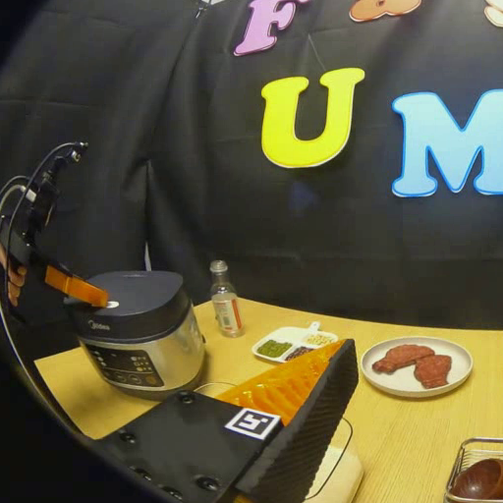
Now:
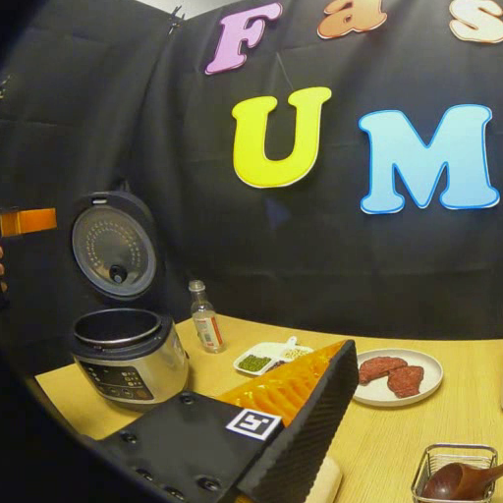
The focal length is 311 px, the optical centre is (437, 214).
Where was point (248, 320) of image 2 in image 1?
[270, 304]
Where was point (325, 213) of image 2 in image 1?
[355, 195]
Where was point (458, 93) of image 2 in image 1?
[493, 78]
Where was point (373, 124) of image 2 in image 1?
[407, 106]
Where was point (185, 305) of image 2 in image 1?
[205, 286]
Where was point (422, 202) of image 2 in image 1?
[456, 186]
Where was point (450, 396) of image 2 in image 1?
[479, 387]
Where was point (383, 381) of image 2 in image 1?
[410, 370]
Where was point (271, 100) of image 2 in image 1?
[302, 81]
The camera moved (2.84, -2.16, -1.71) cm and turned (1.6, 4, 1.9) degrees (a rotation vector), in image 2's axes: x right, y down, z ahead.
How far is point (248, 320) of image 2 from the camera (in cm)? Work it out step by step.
Same point in image 1: (270, 304)
Lens distortion: too large to triangulate
Estimated depth ≈ 76.3 cm
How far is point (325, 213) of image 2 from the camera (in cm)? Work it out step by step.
Same point in image 1: (355, 195)
Lens distortion: too large to triangulate
Estimated depth ≈ 77.7 cm
